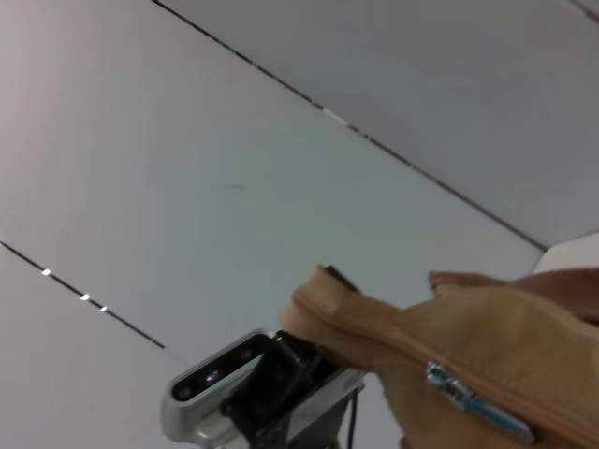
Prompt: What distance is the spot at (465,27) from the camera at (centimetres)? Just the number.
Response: 55.5

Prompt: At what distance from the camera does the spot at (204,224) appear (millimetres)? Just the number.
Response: 802

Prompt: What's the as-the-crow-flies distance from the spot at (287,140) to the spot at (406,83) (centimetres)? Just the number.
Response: 21.9

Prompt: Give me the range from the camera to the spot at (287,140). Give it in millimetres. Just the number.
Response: 838

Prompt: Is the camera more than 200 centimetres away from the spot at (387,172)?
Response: No

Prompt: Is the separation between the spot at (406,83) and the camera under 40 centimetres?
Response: No

